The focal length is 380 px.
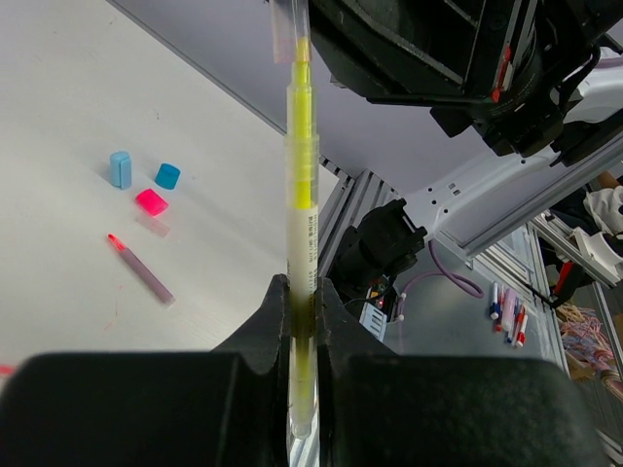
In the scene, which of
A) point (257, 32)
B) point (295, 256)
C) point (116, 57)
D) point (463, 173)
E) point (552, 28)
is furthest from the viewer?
point (257, 32)

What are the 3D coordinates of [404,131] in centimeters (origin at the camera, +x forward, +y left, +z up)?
(76.0, -18.3, 21.2)

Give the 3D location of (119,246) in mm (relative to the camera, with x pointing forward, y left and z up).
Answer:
(421, 216, -11)

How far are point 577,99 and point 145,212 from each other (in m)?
0.453

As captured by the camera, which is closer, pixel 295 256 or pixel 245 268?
pixel 295 256

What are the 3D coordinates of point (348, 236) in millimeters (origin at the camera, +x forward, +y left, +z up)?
(635, -58, 1)

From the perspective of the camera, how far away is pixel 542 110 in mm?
250

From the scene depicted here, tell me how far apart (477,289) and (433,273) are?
0.124m

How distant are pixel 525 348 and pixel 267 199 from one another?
59.2cm

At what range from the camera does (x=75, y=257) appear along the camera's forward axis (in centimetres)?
39.2

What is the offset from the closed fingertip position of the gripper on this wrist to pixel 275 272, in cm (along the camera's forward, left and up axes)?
(37.8, 4.9, -3.0)

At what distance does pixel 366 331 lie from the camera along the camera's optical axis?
0.091 meters

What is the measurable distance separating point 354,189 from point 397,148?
123mm

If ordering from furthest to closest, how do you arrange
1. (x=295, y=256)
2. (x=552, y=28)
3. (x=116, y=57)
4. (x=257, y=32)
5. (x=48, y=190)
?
1. (x=257, y=32)
2. (x=116, y=57)
3. (x=48, y=190)
4. (x=552, y=28)
5. (x=295, y=256)

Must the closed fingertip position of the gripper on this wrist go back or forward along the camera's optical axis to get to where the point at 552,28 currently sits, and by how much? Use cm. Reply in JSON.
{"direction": "forward", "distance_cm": 6.3}

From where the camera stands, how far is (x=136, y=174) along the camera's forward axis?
49.5 cm

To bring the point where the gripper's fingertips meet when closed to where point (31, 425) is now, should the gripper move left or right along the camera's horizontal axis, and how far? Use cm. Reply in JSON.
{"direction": "left", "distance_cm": 2.1}

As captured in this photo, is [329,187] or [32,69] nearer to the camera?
[32,69]

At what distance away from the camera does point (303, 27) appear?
0.327 ft

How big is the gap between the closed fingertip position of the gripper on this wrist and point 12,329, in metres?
0.323

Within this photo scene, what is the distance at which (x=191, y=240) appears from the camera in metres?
0.482

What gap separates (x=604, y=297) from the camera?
214.0 centimetres

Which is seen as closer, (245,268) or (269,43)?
(245,268)

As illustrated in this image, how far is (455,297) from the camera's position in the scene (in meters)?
0.727

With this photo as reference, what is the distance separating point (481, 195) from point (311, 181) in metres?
0.423

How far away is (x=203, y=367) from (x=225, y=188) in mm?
549

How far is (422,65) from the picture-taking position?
0.123 metres
